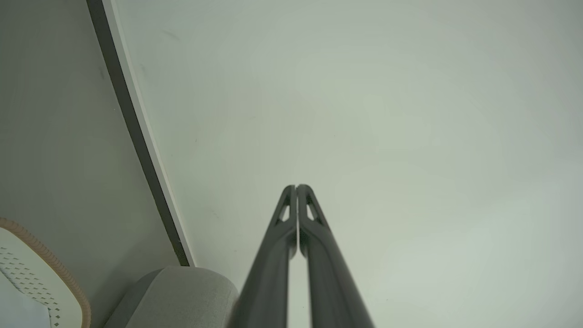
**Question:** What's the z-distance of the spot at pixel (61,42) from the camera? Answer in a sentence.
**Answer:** I'd say 17.3 inches.

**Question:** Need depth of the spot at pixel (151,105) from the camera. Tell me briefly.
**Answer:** Approximately 24.1 inches.

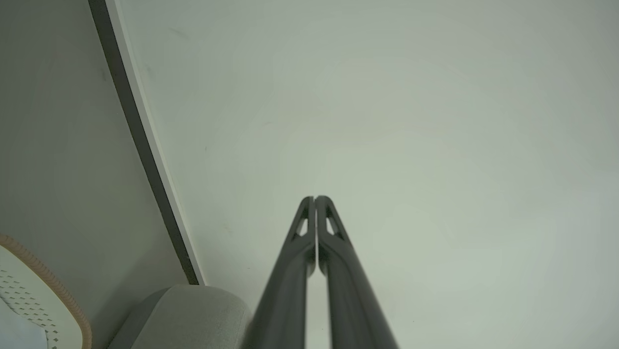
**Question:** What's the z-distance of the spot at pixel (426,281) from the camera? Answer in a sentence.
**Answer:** I'd say 34.8 inches.

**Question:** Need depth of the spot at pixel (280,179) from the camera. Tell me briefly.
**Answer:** Approximately 27.9 inches.

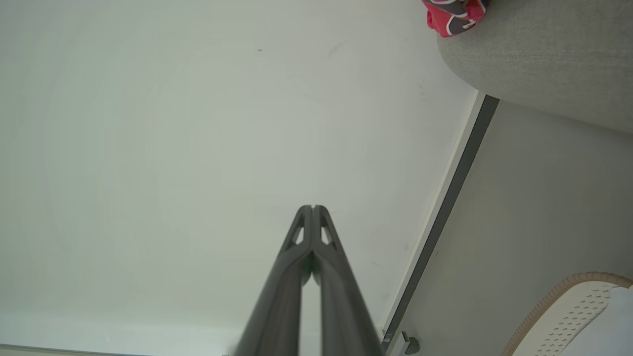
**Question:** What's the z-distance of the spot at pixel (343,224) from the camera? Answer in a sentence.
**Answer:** I'd say 29.6 inches.

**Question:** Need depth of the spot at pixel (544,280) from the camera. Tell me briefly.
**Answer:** Approximately 17.9 inches.

